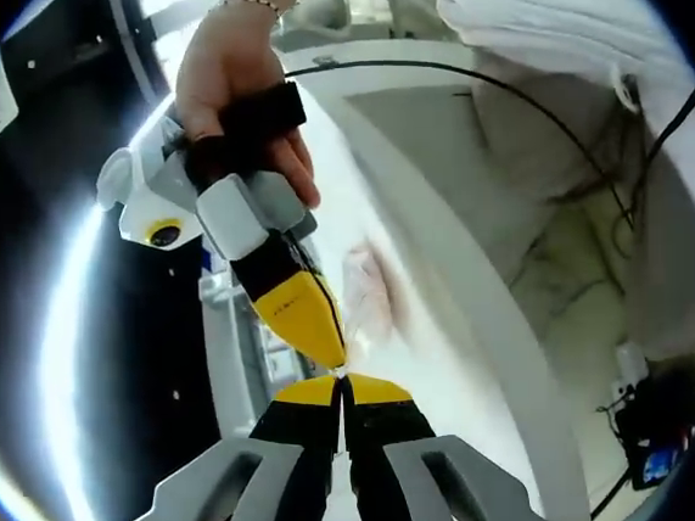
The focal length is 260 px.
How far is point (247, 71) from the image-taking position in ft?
0.359

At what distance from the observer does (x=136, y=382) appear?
6.538ft

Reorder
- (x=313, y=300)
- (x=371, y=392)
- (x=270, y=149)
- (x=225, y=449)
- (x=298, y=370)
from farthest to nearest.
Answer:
(x=298, y=370) → (x=270, y=149) → (x=313, y=300) → (x=371, y=392) → (x=225, y=449)

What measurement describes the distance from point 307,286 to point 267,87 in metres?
0.116

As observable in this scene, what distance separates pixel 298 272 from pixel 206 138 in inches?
3.11

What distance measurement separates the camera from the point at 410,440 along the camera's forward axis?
0.058 meters

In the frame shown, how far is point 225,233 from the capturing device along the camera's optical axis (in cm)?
9.3

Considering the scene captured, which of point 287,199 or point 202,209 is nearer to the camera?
point 202,209

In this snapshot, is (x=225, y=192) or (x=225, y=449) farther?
(x=225, y=192)

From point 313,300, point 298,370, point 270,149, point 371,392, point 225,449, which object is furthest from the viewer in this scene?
point 298,370

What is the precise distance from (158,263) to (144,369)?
5.336 feet

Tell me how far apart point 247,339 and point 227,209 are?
3056mm

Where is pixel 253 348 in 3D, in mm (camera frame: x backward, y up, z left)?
(-2816, -1058, 1120)

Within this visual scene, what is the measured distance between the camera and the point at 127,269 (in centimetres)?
250.5

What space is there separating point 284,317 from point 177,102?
132mm

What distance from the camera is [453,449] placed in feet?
0.165

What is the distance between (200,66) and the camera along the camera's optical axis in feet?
0.310

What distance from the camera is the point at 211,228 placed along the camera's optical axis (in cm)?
9.2

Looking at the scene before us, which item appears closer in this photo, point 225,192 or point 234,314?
point 225,192

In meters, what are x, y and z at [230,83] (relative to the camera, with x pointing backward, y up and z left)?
(-0.108, 0.100, 0.064)

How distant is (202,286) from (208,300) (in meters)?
0.232

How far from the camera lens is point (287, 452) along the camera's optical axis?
52mm

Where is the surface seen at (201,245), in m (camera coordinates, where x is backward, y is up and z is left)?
(-4.121, 0.286, 2.637)
